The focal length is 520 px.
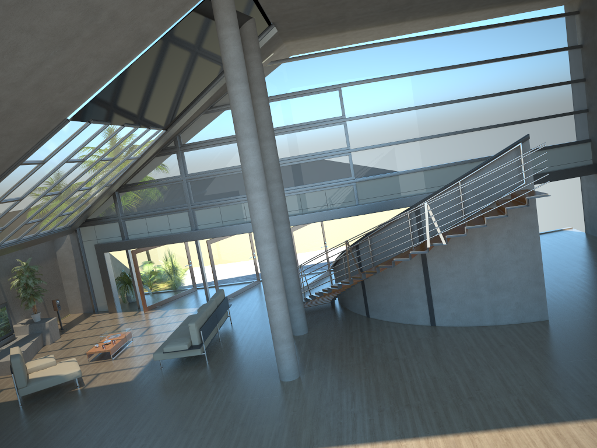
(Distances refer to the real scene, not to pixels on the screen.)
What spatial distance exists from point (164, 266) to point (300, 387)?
29.7 ft

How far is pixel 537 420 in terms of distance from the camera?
6845 mm

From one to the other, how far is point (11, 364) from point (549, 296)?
37.1 ft

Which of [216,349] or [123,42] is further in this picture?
[216,349]

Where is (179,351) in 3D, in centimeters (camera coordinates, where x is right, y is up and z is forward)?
(-246, -263, 1069)

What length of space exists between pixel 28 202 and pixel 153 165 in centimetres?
474

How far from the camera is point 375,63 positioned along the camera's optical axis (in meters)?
14.7

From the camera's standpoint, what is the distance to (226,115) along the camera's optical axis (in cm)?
1509

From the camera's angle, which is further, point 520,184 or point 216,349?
point 216,349

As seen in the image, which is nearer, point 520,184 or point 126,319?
point 520,184

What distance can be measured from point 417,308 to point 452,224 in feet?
6.57

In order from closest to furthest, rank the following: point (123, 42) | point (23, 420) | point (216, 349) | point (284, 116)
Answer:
point (123, 42) < point (23, 420) < point (216, 349) < point (284, 116)

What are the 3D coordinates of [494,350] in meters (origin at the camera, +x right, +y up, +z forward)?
(3.48, -2.25, 9.17)

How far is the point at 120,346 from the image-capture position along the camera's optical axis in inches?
498

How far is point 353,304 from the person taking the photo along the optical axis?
12551mm

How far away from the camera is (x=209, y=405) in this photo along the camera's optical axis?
8931 mm

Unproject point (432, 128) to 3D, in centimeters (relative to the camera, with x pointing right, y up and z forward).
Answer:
(391, 279, 1503)

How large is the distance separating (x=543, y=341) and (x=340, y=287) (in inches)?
153

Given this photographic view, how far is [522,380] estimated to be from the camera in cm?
798

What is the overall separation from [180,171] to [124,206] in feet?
7.40

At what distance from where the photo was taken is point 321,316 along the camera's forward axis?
1273 cm

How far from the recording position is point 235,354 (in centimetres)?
1114

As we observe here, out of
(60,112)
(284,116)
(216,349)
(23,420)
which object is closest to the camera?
(60,112)
